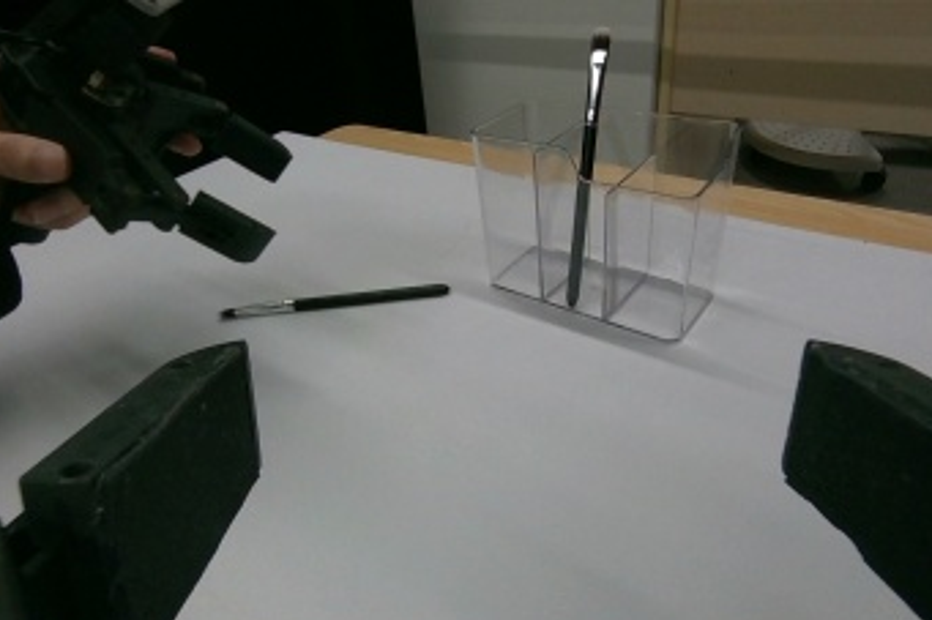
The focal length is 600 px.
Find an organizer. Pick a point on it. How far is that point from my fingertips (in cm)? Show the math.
Where the fingertips would meet: pixel (513, 362), depth ≈ 11.2 cm
Organizer: pixel (665, 157), depth ≈ 32.2 cm
Ahead = object depth - fingertip depth = 32.2 - 11.2 = 21.0 cm
Right of the fingertips ≈ 9.9 cm
Down from the fingertips ≈ -9.9 cm
Total distance = √(ahead² + right² + down²) = √(21.0² + 9.9² + (-9.9)²) = 25.2 cm
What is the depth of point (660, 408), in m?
0.28
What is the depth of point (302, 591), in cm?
22.8
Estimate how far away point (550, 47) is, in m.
1.53
